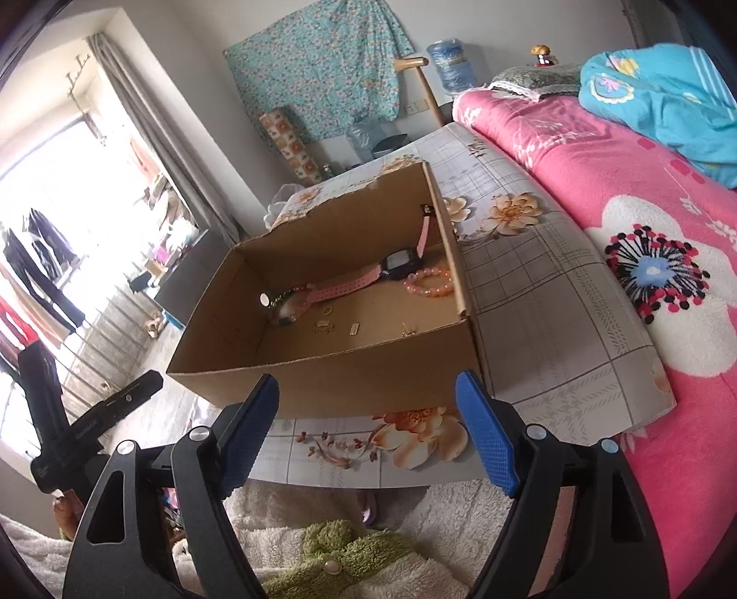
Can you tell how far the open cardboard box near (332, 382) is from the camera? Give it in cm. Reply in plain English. The range from the camera to the open cardboard box near (332, 382) is 19.3 cm.
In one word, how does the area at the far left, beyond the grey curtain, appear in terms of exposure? Overexposed
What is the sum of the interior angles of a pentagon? 540 degrees
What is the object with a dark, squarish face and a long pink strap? It is a wristwatch with a pink strap.
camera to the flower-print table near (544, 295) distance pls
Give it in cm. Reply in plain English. The z-distance from the camera to the flower-print table near (544, 295) is 22.3 cm.
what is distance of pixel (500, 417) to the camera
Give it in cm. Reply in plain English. Pixel (500, 417) is at a depth of 7.7 cm.
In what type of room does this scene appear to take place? A bedroom
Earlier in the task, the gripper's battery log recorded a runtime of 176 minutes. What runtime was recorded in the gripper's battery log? 176 minutes
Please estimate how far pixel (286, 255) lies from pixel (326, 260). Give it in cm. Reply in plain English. The distance of pixel (286, 255) from pixel (326, 260) is about 5.9 cm.
